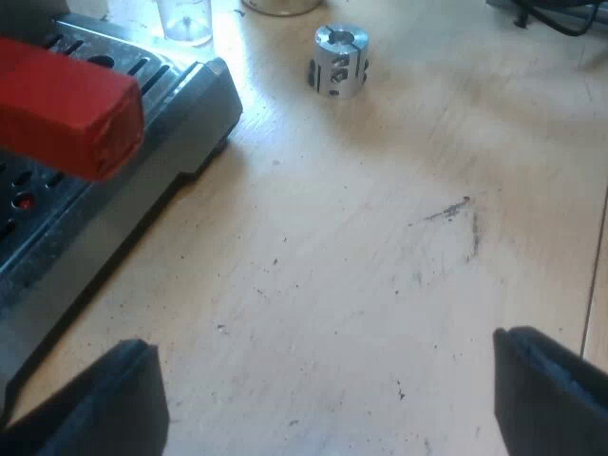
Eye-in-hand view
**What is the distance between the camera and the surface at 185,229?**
353mm

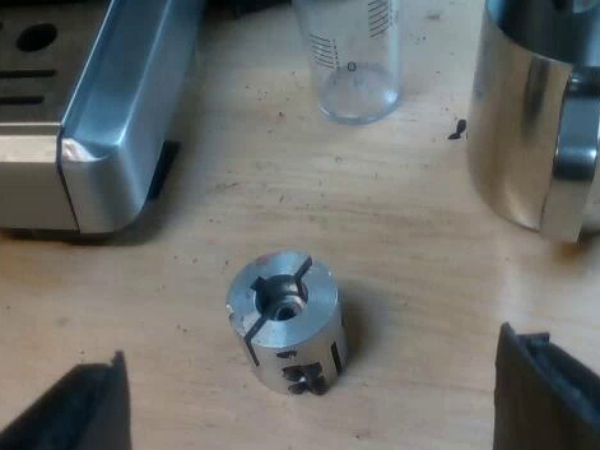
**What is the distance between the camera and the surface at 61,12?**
362mm

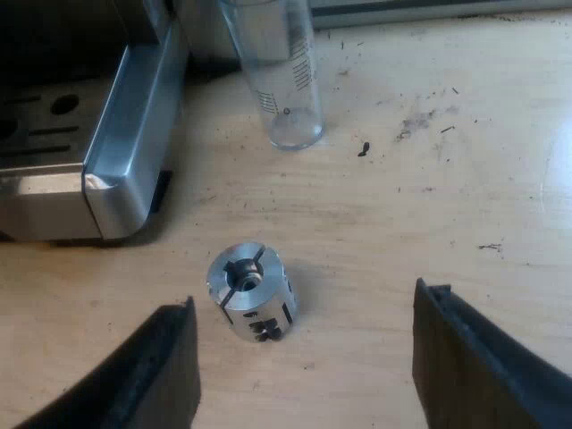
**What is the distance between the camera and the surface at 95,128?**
330mm

